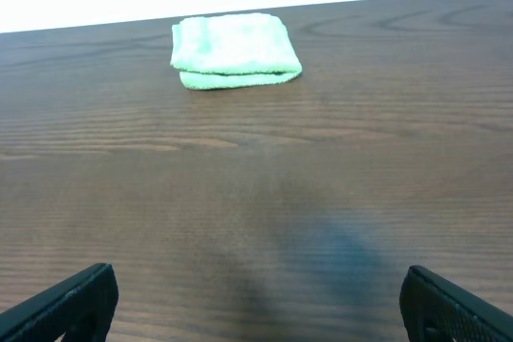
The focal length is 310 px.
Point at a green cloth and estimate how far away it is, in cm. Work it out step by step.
Location: (232, 50)
Edges: (172, 55), (291, 47)
Size in the image = sqrt((291 - 172)**2 + (55 - 47)**2) = 119 px
True size ~ 14.6 cm
Depth = focal length * true size / size in the image = 310 * 14.6 / 119 = 38.0 cm
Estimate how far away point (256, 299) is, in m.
0.211
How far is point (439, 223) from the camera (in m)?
0.236
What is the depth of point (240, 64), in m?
0.366
